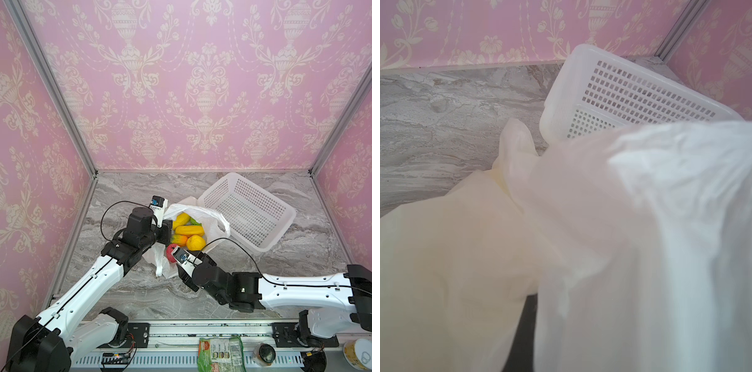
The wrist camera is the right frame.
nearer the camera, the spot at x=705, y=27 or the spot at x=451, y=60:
spot at x=451, y=60
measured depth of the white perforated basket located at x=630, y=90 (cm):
43.9
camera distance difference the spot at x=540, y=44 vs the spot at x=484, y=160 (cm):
17.3
